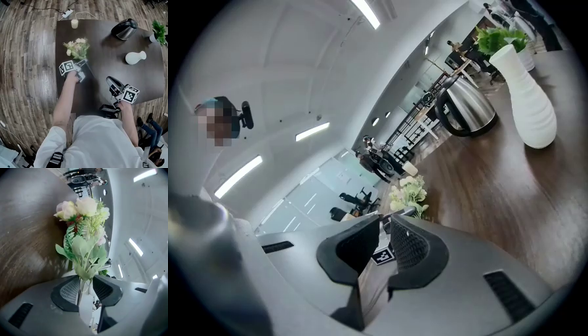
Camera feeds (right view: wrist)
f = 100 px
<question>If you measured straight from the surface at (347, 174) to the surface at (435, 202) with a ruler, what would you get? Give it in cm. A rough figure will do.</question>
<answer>~360 centimetres</answer>
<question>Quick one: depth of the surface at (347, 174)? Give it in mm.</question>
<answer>~3590 millimetres</answer>
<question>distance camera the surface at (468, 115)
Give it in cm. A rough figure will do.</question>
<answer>~25 centimetres</answer>
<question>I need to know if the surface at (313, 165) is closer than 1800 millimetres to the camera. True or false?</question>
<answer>False</answer>
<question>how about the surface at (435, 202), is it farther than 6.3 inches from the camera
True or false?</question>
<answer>True</answer>
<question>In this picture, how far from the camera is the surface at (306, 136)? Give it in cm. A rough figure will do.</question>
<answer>~217 centimetres</answer>
